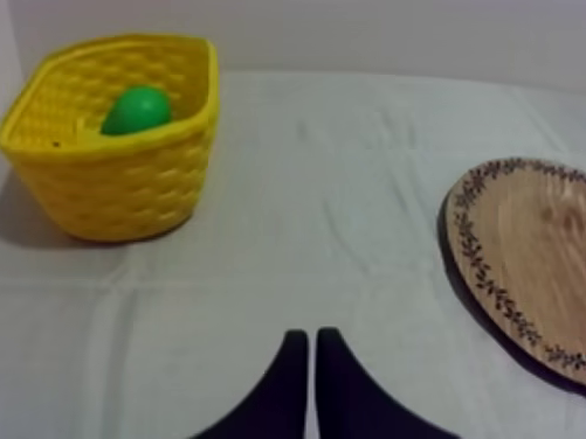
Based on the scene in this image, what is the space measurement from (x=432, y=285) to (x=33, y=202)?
1.276 feet

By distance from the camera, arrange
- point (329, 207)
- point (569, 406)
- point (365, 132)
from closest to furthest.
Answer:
point (569, 406), point (329, 207), point (365, 132)

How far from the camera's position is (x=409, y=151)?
18.90 inches

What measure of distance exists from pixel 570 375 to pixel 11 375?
40.4 centimetres

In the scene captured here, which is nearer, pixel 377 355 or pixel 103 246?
pixel 377 355

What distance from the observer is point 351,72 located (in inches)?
24.95

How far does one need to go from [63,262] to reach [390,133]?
0.370 metres

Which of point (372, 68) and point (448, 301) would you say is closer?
point (448, 301)

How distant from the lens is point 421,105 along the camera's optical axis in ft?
1.845

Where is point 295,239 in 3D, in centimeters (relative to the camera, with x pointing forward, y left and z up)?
(38.3, -0.2, -1.7)

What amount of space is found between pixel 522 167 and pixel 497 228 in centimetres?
11.8

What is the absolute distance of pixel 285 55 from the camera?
0.622 metres

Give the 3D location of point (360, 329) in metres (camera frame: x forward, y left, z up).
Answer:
(0.315, -0.048, -0.079)

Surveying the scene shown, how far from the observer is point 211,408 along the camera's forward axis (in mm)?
266

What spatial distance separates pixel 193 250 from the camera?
1.218 feet

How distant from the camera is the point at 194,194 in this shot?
0.372m

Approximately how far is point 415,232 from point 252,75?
364 millimetres

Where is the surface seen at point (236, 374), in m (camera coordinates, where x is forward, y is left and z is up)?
(0.286, 0.037, -0.102)

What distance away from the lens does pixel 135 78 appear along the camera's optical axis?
476 millimetres

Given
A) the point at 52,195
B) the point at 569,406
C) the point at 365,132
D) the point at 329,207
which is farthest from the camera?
the point at 365,132

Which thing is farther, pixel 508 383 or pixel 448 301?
pixel 448 301

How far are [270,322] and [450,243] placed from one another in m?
0.163

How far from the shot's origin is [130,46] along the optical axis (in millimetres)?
455
